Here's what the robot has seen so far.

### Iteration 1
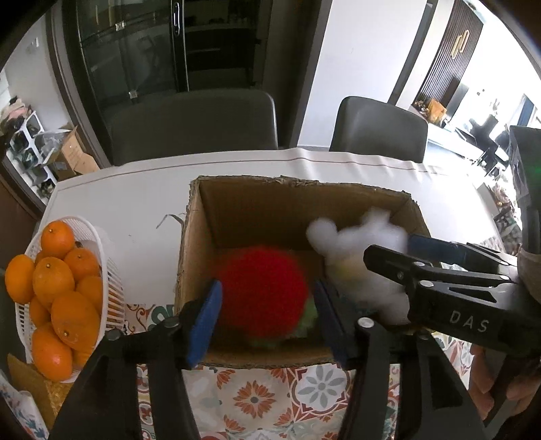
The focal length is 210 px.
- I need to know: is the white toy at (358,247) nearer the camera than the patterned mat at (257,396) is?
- yes
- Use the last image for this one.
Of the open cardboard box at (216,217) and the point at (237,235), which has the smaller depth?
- Pretty sure it's the open cardboard box at (216,217).
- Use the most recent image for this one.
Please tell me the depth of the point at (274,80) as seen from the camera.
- Looks like 114.4 centimetres.

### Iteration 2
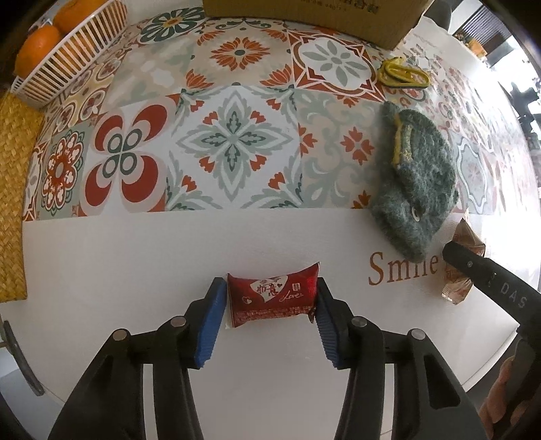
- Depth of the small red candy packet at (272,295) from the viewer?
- 10.9 centimetres from the camera.
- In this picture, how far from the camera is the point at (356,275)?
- 13.5 centimetres from the camera.

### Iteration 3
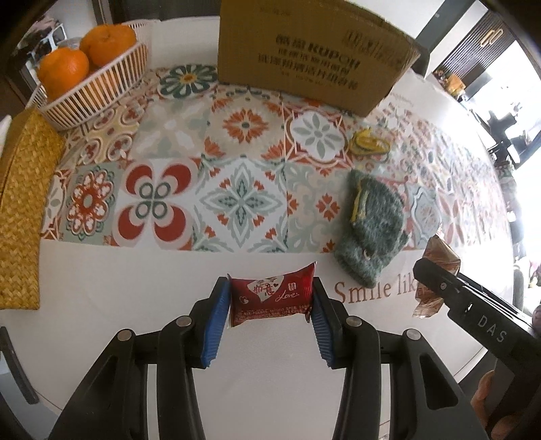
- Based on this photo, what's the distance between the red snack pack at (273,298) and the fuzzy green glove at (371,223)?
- Just about 13.9 centimetres.
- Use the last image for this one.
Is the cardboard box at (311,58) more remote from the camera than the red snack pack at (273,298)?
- yes

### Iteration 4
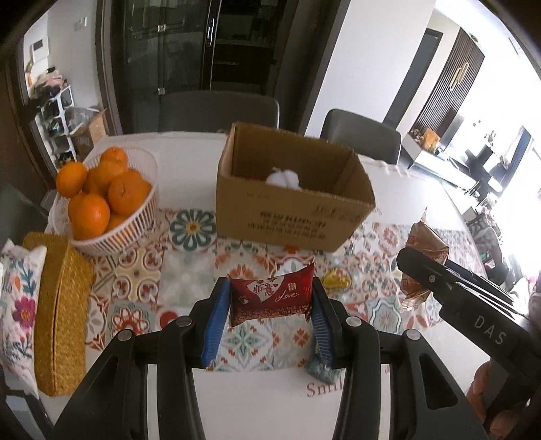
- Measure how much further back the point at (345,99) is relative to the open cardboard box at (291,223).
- Looks like 86.7 centimetres.

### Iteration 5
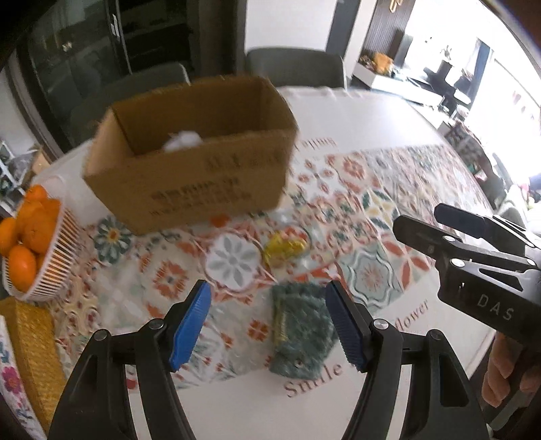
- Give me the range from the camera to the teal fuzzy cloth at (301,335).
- Depth: 21.7 centimetres.
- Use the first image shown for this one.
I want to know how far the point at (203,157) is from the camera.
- I'd estimate 39.6 centimetres.
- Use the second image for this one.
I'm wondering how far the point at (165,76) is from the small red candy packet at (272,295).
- I get 20.0 centimetres.
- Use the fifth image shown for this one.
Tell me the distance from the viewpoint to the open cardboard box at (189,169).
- Somewhere near 19.1 centimetres.
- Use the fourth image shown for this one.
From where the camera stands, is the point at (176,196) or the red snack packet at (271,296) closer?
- That would be the red snack packet at (271,296).
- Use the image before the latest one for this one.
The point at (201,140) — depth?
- About 53.3 centimetres from the camera.
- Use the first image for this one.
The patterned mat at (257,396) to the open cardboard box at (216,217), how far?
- About 23.6 centimetres apart.
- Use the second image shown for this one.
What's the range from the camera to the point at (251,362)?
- It's roughly 12.7 centimetres from the lens.
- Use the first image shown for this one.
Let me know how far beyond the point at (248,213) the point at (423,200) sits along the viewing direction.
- My estimate is 20.1 centimetres.
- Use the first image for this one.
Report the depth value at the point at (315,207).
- Roughly 21.0 centimetres.
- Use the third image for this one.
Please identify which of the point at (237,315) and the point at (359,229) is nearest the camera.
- The point at (237,315).
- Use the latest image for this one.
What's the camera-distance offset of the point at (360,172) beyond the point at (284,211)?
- Around 5.6 centimetres, I think.
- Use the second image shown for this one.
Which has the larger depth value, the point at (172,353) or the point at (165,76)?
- My answer is the point at (165,76).
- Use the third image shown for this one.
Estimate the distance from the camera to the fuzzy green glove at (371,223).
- Approximately 19.2 centimetres.
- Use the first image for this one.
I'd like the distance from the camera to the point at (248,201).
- Estimated at 19.9 centimetres.
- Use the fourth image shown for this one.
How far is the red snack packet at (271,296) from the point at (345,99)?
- Around 155.0 centimetres, point to point.
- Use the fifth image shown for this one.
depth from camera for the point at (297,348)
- Somewhere near 20.9 centimetres.
